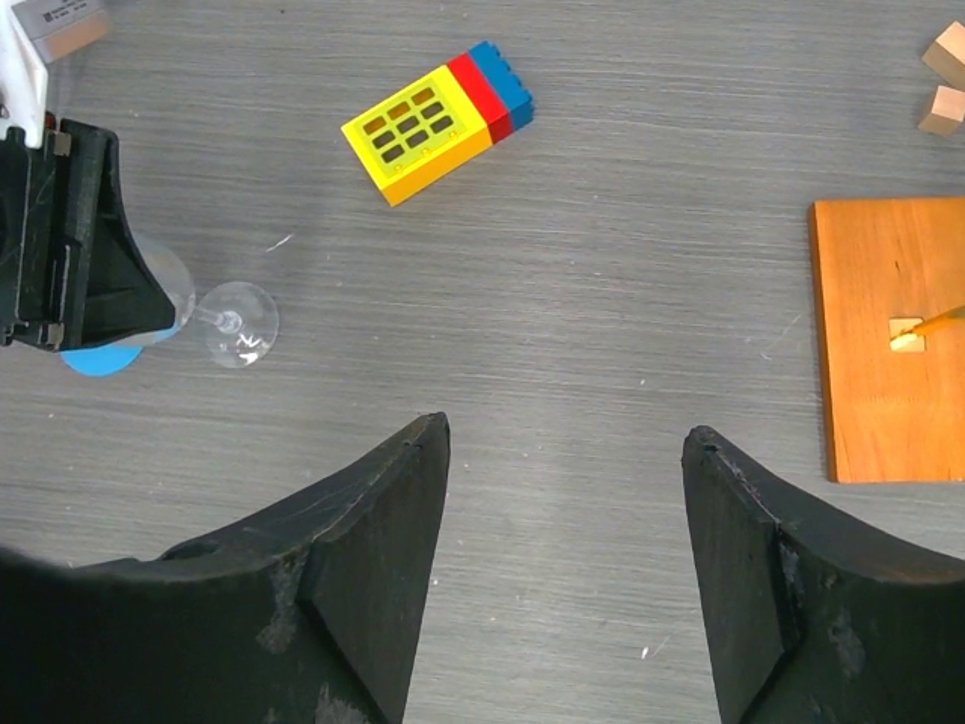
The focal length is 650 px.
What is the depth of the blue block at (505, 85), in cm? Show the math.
Physical span: about 7.2 cm
Opposite edges: (481, 42), (528, 123)
Apparent span = sqrt((528 - 481)^2 + (123 - 42)^2) = 94 px
Distance from the camera = focal length * physical span / apparent span = 650 * 7.2 / 94 = 49.8 cm
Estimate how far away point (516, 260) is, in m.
0.51
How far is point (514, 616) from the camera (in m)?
0.47
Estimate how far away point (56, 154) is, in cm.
27.1
